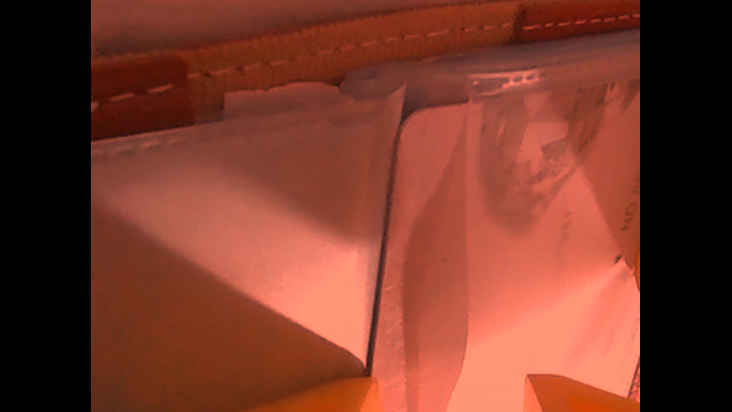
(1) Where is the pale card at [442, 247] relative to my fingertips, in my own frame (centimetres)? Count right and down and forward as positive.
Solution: [-0.1, -2.6, 0.3]
